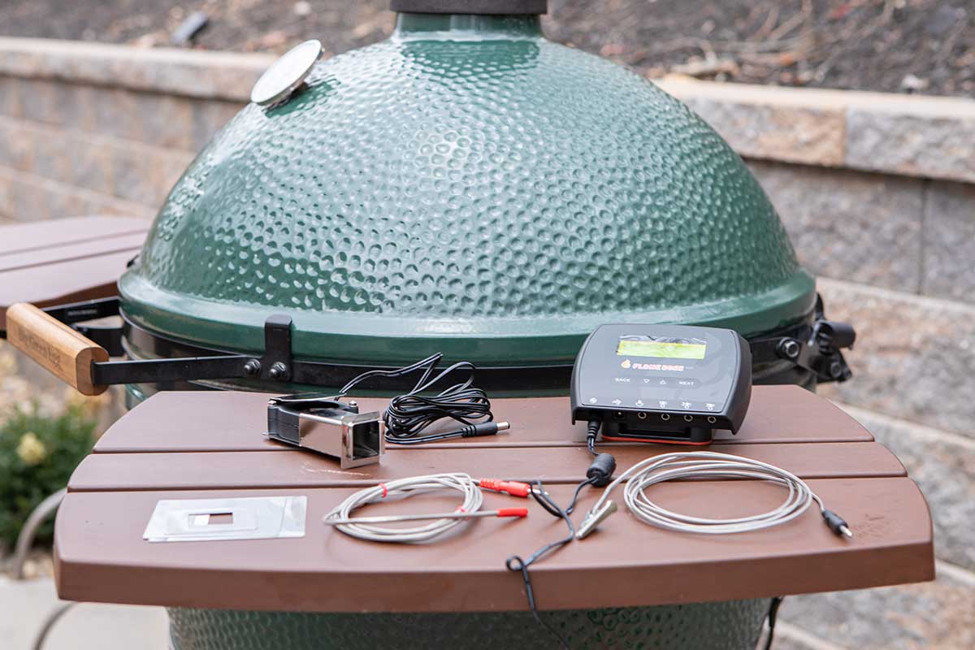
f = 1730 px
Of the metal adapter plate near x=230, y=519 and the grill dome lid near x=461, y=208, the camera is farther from the grill dome lid.
